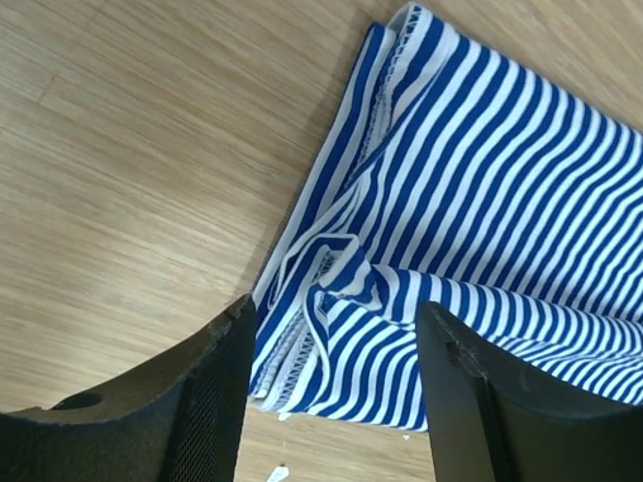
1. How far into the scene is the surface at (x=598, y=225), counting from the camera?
About 23.1 centimetres
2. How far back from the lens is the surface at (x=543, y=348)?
About 23.4 centimetres
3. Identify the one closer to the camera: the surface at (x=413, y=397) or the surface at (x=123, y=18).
The surface at (x=123, y=18)
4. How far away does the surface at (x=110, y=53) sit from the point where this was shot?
About 15.9 centimetres
